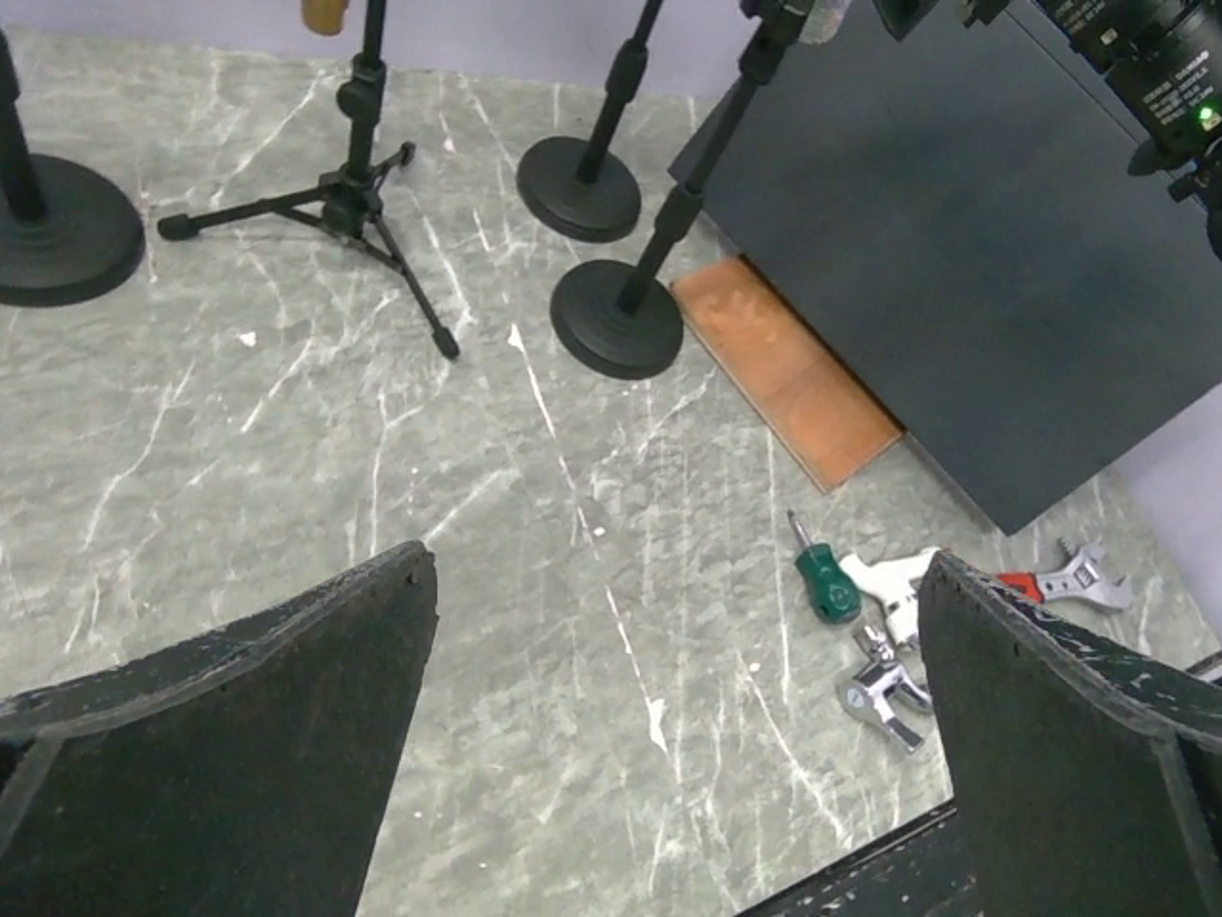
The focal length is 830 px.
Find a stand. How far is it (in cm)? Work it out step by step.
Position in the image: (350, 186)
Edge pixels: (160, 234), (381, 186)
Apparent span = √((381 - 160)² + (234 - 186)²) = 226 px
Actual span ≈ 14.5 cm
Distance = focal length × actual span / apparent span = 830 × 14.5 / 226 = 53.3 cm
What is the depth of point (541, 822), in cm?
46.7
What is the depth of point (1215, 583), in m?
0.841
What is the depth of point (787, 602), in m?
0.609
